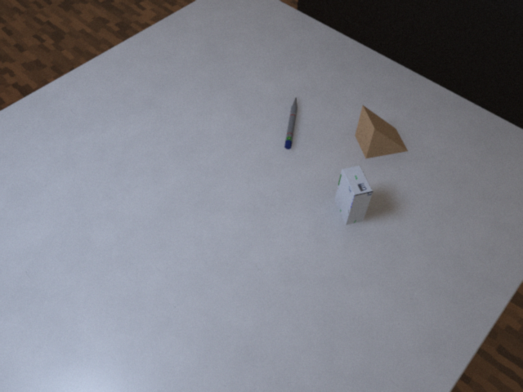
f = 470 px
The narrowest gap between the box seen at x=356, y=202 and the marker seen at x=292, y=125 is 14 centimeters.
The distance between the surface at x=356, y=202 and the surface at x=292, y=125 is 24 centimeters.
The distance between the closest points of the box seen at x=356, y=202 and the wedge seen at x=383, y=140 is 9 centimeters.
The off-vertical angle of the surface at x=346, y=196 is 0 degrees.
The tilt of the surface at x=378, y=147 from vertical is 0 degrees.
